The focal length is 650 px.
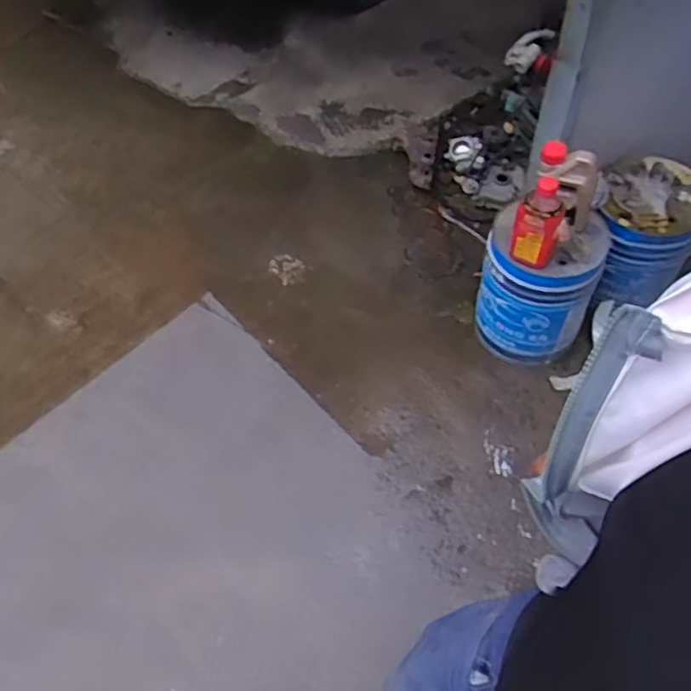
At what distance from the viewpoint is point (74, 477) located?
1.630 m

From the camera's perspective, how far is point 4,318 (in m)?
2.029

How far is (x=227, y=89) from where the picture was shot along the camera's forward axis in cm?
268.6

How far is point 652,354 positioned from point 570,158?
129.7cm

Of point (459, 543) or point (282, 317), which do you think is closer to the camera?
point (459, 543)

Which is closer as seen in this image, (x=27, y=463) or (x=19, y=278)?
(x=27, y=463)

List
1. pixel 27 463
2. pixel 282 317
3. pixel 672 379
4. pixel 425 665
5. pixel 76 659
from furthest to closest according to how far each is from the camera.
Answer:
pixel 282 317, pixel 27 463, pixel 76 659, pixel 425 665, pixel 672 379

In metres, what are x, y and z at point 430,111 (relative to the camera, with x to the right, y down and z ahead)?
(0.345, -0.953, 2.645)

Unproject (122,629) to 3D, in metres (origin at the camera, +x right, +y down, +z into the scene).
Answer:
(-0.489, 0.624, 1.425)

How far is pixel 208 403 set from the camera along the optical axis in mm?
1738

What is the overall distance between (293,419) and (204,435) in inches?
9.29

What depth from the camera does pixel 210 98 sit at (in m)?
2.695

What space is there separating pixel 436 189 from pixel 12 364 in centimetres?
153.3

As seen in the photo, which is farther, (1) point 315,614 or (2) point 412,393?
(2) point 412,393

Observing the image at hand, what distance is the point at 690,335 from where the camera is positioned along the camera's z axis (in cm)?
28.4

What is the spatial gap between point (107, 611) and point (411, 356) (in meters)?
0.969

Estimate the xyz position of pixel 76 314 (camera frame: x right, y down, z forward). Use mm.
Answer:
(-861, -99, 2072)

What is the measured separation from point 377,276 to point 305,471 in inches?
27.49

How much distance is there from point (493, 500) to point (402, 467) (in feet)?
0.767

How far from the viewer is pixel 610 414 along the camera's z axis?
1.058 feet

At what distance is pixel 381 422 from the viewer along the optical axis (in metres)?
1.686

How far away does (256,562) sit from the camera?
59.25 inches

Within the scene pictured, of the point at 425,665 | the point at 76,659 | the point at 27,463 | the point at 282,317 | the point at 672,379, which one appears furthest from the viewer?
the point at 282,317
